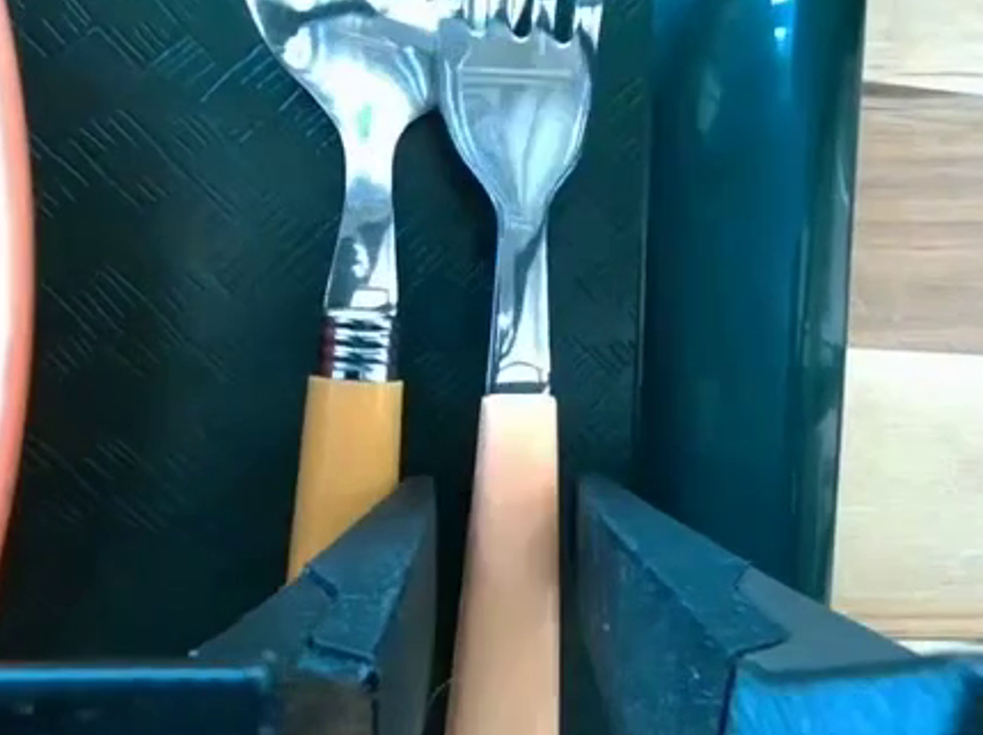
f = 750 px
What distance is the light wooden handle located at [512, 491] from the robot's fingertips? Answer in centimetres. I estimate 0.8 centimetres.
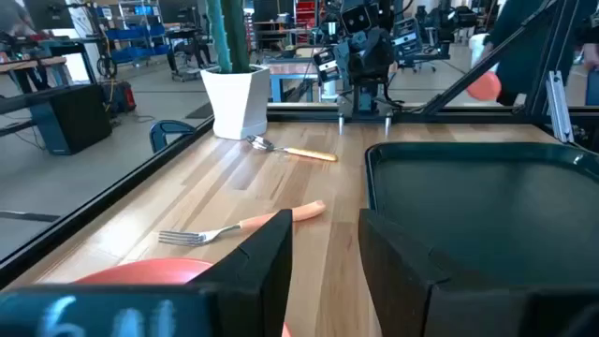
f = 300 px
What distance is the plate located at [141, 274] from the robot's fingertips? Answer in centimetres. I estimate 24.4 centimetres.
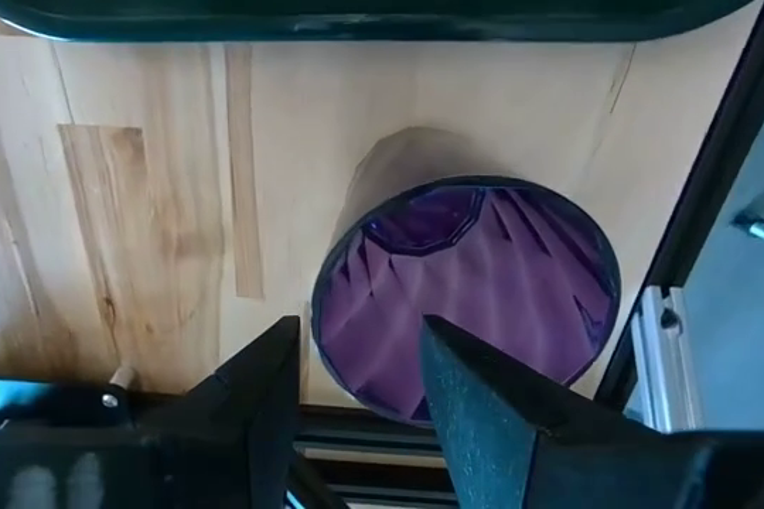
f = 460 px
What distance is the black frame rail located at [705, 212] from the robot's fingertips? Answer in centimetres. I estimate 22.6 centimetres.
